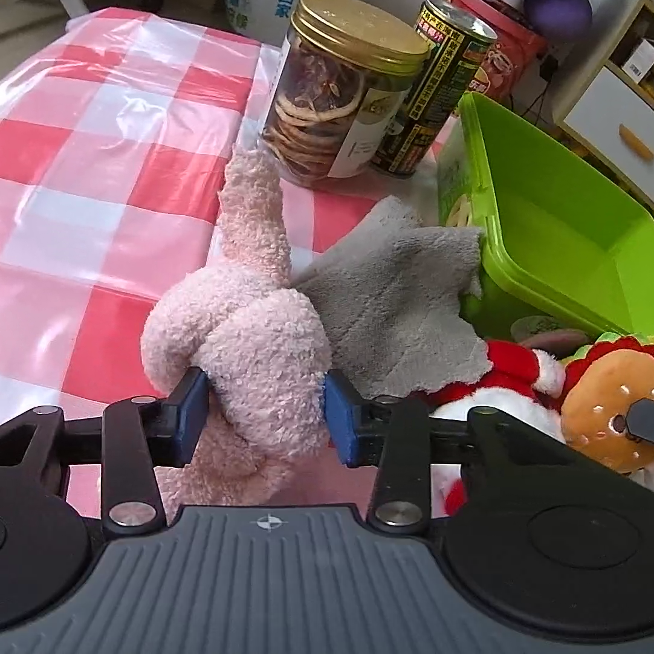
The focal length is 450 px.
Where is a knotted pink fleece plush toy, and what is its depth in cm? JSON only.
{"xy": [234, 320], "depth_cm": 14.7}
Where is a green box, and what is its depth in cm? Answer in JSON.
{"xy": [573, 251], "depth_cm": 35.1}
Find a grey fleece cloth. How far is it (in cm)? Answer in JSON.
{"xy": [385, 289], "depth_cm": 21.0}
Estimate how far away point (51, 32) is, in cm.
87.0
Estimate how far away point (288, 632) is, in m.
0.039
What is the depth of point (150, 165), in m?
0.265
